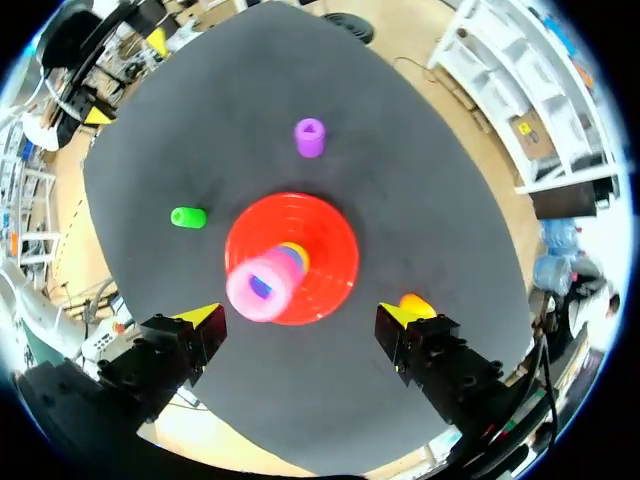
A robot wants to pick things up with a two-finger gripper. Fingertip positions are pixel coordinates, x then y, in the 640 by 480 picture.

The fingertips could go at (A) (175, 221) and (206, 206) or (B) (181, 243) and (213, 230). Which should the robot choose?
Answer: A

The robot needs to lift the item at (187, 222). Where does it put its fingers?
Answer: [[190, 235], [194, 201]]

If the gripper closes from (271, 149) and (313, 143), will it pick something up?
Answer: No

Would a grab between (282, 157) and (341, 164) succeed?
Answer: No

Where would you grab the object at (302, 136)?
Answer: [[290, 143], [331, 139]]

